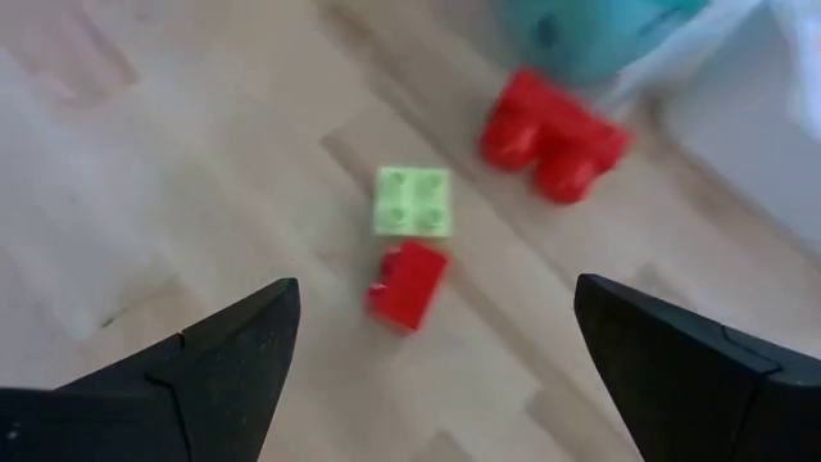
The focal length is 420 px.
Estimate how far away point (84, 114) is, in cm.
19.4
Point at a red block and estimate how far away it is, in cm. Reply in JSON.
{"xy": [400, 295], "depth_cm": 15.7}
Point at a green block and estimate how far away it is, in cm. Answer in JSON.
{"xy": [412, 207], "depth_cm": 18.1}
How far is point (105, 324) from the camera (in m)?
0.169
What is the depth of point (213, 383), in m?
0.067
